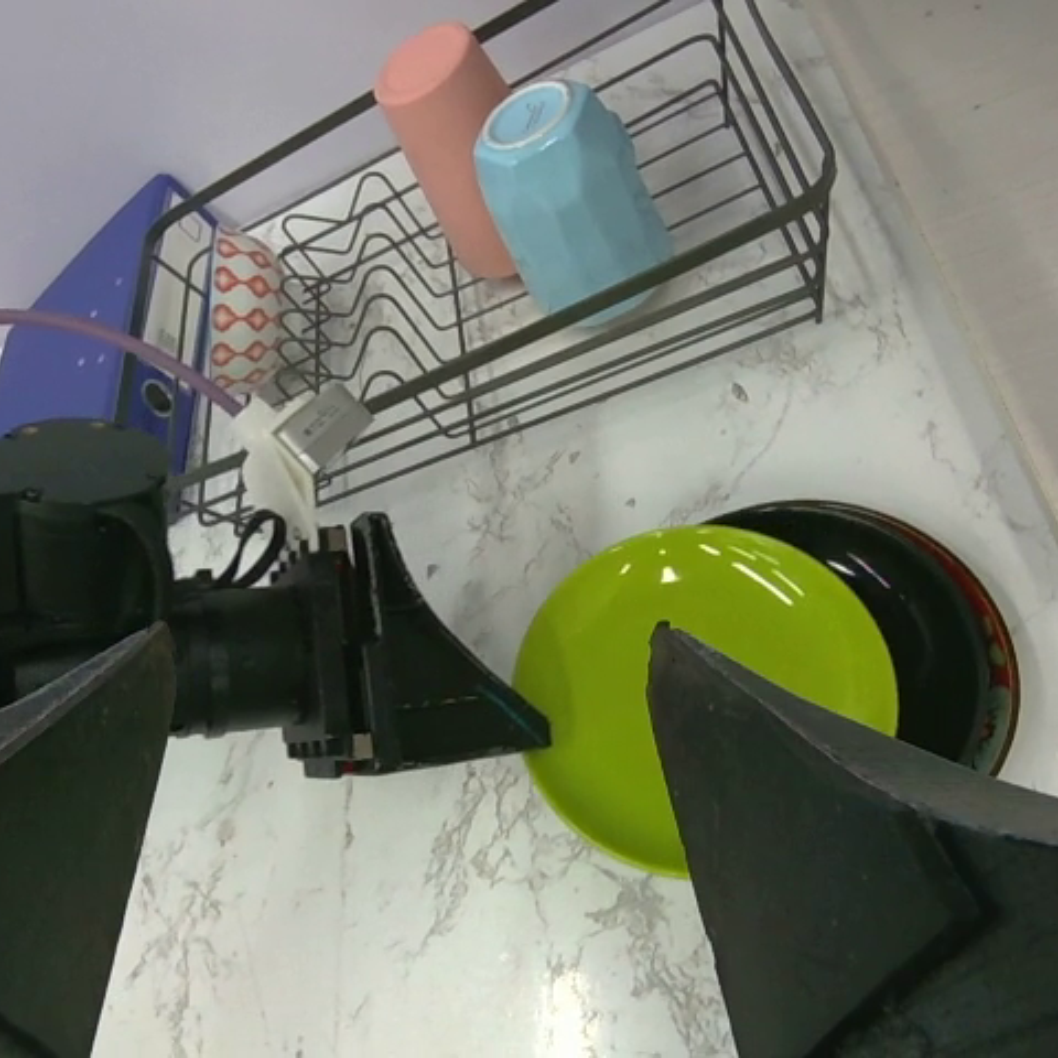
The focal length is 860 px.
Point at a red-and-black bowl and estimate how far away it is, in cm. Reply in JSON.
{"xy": [951, 607], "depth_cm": 33.2}
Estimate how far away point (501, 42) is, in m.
0.637
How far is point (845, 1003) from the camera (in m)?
0.081
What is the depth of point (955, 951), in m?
0.065
